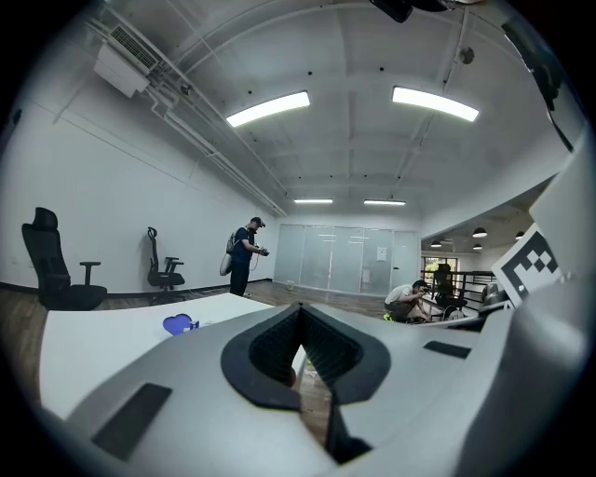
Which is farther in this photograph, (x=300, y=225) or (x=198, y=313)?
(x=300, y=225)

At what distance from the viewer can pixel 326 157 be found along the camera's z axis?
3328mm

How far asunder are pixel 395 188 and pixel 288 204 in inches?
154.71

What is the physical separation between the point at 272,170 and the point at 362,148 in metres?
2.629

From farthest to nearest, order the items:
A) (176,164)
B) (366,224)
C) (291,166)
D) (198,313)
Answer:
(366,224) > (291,166) > (176,164) > (198,313)

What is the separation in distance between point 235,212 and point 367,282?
4473 millimetres

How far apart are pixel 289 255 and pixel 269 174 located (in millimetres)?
2858

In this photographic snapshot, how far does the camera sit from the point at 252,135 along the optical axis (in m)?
2.789

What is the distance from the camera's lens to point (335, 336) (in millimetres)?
70

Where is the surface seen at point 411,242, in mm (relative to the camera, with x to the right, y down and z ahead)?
(3788, 209, 3951)

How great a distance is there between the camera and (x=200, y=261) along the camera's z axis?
2.509 m

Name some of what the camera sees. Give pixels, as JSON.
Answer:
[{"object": "blue lid", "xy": [178, 325]}]

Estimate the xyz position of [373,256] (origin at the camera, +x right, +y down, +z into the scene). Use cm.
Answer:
(248.9, 66.5, 425.1)

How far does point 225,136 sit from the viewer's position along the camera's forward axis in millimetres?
2218

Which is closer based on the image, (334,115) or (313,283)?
(334,115)

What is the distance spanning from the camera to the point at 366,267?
13.948 ft

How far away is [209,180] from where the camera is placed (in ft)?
8.594

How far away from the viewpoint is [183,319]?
0.317 metres
